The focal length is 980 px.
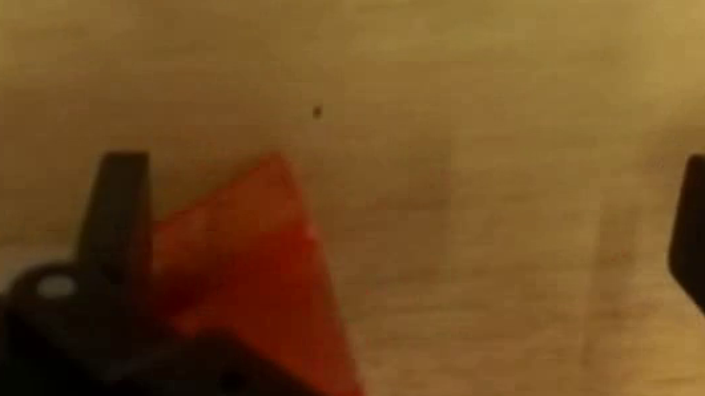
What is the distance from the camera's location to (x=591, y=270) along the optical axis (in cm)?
19.9

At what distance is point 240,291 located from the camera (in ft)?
0.559

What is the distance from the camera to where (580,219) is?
195 millimetres

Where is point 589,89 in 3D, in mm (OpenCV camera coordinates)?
(43, -20, 185)

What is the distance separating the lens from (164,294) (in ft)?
0.556

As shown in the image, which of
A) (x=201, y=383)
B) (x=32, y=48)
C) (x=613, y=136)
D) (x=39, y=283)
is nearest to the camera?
(x=201, y=383)

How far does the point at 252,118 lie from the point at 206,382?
90 mm

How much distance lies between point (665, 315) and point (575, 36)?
62 millimetres

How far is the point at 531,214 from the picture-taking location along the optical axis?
0.192 m

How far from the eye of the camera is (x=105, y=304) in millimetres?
109

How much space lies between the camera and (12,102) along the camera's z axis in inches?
6.52

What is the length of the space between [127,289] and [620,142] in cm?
10.6

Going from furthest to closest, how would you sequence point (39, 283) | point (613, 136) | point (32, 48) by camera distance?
point (613, 136) > point (32, 48) > point (39, 283)

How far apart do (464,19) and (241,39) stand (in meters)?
0.040

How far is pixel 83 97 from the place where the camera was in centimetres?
16.8

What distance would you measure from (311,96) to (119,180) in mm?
48

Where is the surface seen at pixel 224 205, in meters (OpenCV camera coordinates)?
(-0.023, 0.001, 0.177)

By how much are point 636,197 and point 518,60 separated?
3.7 centimetres

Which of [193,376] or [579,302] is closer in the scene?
[193,376]

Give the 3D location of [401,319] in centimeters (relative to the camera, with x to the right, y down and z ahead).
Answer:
(0.9, 2.4, 19.5)

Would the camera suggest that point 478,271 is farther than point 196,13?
Yes

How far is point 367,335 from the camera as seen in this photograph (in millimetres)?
195

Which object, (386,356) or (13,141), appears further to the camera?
(386,356)
